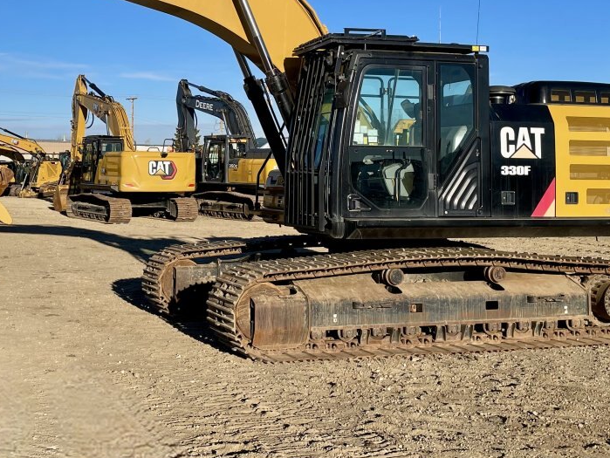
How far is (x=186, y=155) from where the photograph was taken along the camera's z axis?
22.9 metres

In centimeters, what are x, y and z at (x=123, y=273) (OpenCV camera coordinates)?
(-276, 68, 1240)

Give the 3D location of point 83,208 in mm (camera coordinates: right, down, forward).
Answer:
(-6635, -603, 24083)

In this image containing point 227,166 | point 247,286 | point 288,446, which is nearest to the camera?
point 288,446

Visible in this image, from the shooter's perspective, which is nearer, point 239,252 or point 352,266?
point 352,266

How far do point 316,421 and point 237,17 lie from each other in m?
4.56

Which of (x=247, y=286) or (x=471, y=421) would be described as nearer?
(x=471, y=421)

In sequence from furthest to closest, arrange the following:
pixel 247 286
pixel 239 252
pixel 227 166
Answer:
pixel 227 166 > pixel 239 252 > pixel 247 286

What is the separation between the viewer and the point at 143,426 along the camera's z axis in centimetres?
540

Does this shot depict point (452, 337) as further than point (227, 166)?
No

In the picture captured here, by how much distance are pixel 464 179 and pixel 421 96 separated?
89 cm

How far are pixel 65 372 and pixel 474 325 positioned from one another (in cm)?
400

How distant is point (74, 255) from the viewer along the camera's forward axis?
572 inches

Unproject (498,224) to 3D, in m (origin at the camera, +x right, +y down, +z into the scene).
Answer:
(1.84, -0.06, 8.24)

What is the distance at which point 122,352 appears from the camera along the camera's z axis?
7.44 meters

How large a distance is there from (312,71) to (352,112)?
0.78m

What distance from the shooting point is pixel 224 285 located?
7425 millimetres

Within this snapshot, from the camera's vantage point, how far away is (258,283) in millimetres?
7412

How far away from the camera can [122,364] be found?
7.03 m

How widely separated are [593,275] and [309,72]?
368 centimetres

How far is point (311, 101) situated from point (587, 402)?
353cm

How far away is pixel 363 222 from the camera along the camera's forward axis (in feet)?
25.2

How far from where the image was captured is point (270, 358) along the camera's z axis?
23.8ft
